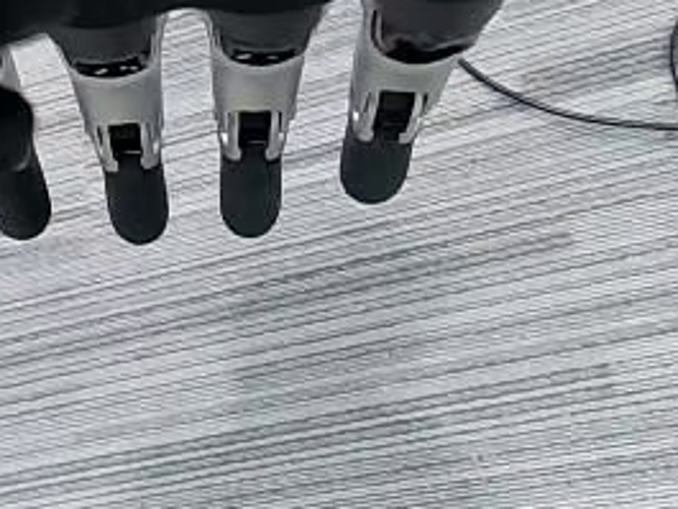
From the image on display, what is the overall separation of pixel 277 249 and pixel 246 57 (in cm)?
50.8

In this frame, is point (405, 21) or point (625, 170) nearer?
point (405, 21)

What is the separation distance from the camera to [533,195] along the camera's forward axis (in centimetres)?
65.4

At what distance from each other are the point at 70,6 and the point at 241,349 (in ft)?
1.94

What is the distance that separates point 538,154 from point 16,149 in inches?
24.51

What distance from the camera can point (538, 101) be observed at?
2.257ft

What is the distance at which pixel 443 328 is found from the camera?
63.8 centimetres

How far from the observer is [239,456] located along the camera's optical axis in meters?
0.63

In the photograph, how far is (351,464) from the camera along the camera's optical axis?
61.9 cm

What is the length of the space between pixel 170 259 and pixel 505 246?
262 millimetres

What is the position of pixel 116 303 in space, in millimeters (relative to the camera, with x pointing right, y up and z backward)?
(-186, -41, -659)

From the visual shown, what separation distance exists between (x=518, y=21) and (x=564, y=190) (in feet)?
0.50

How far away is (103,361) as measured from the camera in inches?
25.63

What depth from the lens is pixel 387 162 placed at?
200 mm

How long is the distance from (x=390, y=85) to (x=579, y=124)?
0.53 m

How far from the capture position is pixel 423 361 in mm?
633

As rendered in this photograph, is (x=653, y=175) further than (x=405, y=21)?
Yes

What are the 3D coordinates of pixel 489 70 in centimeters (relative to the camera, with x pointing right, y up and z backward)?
(11.7, 14.7, -69.8)

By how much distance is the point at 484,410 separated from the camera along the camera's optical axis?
0.62m

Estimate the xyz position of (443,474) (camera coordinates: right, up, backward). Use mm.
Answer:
(75, -163, -616)
